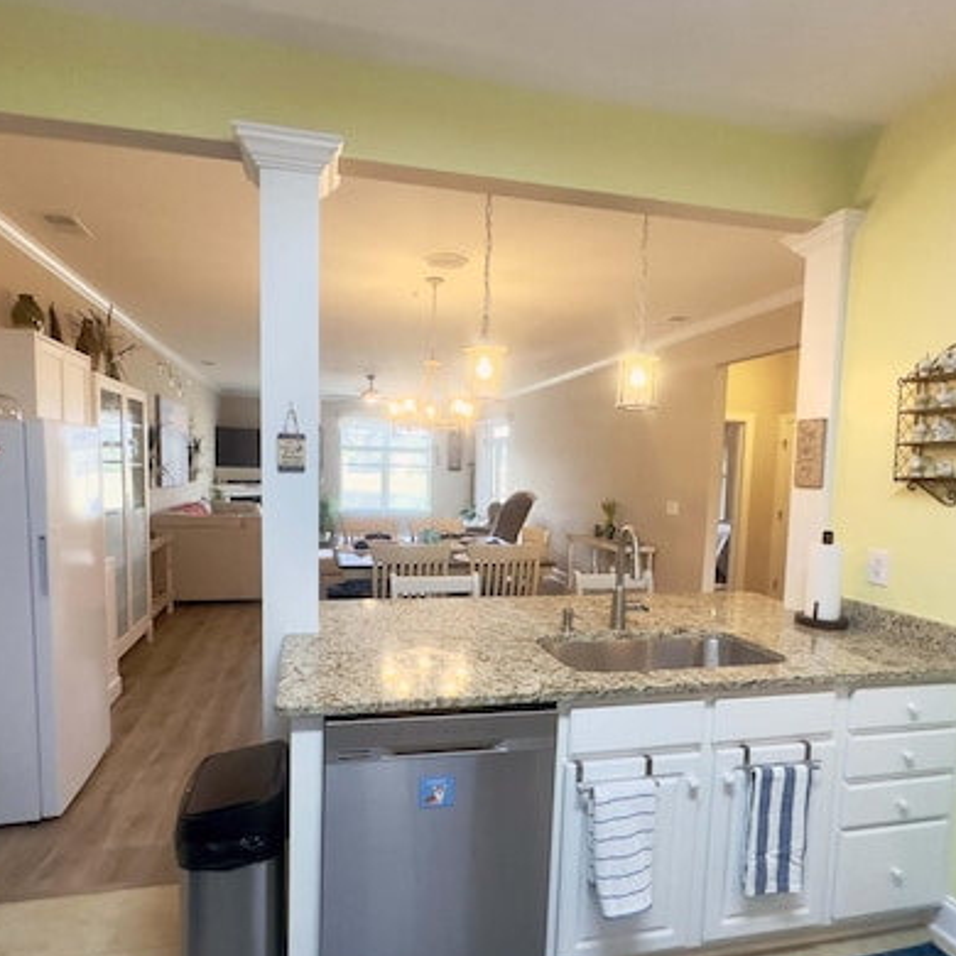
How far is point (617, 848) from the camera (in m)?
1.685
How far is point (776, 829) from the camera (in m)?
1.830
